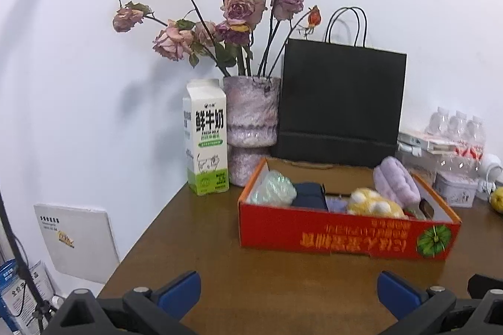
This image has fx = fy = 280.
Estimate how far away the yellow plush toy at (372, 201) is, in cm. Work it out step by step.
Physical size ≈ 8.1 cm
Edges: (348, 200), (398, 204)
Size in pixels = √((398 - 348)² + (204 - 200)²) = 50 px
Distance from the camera = focal length · physical size / size in pixels = 280 · 8.1 / 50 = 45.4 cm
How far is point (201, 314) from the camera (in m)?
0.27
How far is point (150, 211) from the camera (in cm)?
76.1
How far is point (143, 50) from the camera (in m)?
0.57
